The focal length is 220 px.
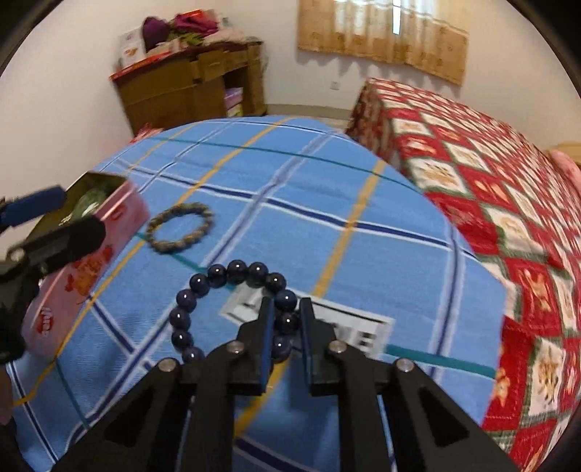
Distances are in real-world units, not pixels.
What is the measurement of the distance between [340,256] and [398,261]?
39mm

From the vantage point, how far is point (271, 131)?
274mm

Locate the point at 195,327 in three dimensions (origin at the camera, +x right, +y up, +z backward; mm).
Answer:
(-56, -50, -128)

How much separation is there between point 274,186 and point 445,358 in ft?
0.607

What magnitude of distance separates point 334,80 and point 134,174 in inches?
79.98

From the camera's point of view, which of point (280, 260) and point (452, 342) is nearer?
point (452, 342)

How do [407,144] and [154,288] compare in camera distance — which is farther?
[407,144]

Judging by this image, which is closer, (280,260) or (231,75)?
(280,260)

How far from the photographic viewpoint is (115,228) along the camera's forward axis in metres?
0.159

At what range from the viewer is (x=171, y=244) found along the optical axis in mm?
164

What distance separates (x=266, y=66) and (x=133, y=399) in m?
2.280

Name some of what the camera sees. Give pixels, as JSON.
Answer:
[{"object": "dark blue bead bracelet", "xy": [203, 287]}]

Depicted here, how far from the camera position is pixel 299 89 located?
5.589ft

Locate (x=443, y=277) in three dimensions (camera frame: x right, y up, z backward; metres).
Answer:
(0.097, -0.018, -0.108)

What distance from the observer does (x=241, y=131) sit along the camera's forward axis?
283 mm

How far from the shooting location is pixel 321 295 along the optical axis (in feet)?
0.429

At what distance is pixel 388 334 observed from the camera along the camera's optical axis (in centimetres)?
10.4

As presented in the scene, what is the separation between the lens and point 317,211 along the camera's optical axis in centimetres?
17.2
